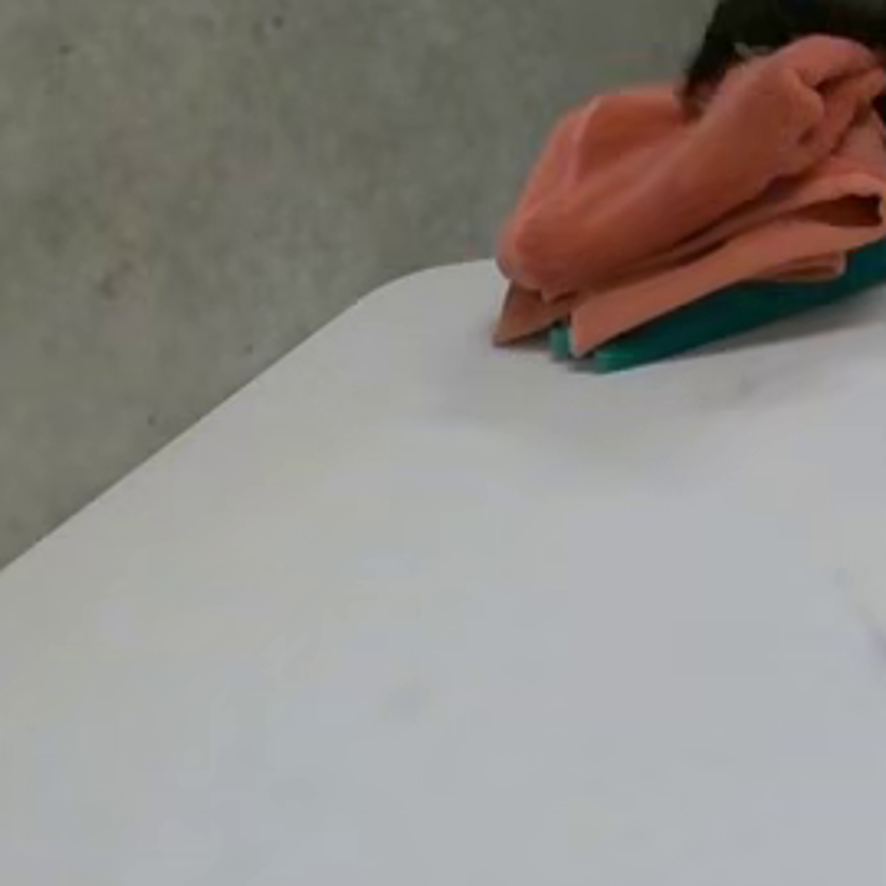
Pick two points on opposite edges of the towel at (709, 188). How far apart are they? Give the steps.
Physical size ≈ 19.8 cm
Edges: (501, 252), (884, 136)
Size in pixels = √((884 - 501)² + (252 - 136)²) = 400 px
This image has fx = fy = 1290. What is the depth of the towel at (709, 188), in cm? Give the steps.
Distance = focal length · physical size / size in pixels = 1290 · 19.8 / 400 = 63.9 cm
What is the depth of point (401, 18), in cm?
103.7
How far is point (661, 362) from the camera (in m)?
0.613
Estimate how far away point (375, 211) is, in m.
0.986
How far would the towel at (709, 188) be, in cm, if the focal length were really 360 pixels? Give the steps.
Distance = focal length · physical size / size in pixels = 360 · 19.8 / 400 = 17.8 cm
